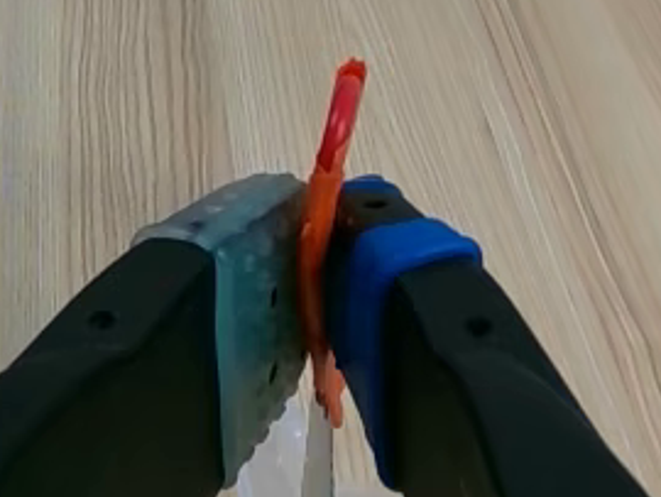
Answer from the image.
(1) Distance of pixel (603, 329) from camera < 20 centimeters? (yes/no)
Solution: No.
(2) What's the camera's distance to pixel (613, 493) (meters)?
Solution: 0.068 meters.
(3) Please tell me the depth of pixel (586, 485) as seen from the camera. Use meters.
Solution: 0.069 meters.
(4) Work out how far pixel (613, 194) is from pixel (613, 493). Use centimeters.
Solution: 44.8 centimeters.
